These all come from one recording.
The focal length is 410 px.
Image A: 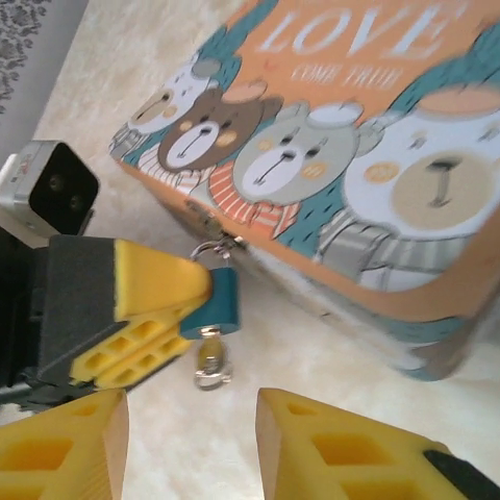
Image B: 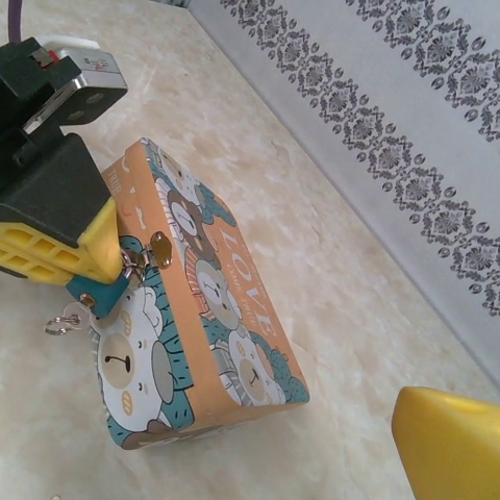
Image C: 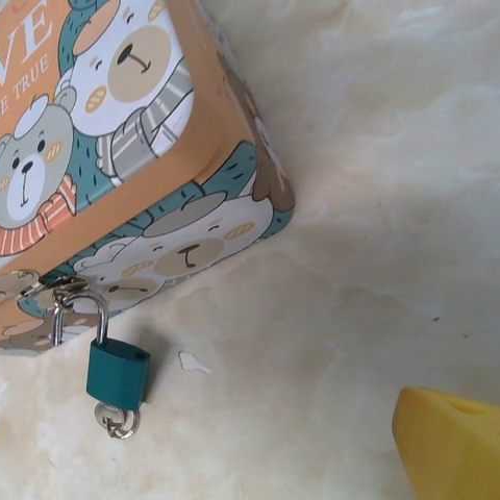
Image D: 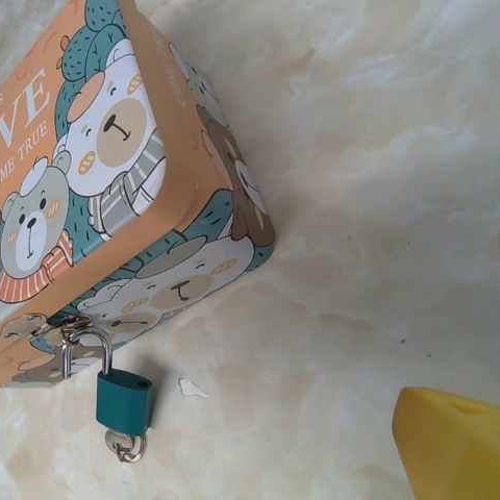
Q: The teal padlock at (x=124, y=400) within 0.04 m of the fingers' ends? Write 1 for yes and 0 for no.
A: 0
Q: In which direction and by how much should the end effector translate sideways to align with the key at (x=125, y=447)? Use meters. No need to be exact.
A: Left: 0.03 m
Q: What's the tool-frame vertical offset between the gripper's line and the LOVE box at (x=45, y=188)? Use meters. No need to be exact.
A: Up: 0.03 m
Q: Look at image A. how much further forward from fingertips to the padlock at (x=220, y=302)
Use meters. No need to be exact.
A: 0.07 m
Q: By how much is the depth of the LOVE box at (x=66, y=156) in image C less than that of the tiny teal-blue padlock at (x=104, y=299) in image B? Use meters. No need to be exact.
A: 0.08 m
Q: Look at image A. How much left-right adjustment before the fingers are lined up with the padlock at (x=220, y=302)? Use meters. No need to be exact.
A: Right: 0.01 m
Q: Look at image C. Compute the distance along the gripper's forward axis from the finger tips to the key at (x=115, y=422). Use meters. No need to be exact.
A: 0.06 m
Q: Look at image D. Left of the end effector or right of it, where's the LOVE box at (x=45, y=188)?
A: Left
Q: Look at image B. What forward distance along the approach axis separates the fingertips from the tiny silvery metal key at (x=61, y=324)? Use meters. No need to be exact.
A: 0.09 m
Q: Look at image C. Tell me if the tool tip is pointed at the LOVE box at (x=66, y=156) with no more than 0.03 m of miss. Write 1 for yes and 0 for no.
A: 0
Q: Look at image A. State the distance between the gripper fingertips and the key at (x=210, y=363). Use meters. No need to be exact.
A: 0.06 m
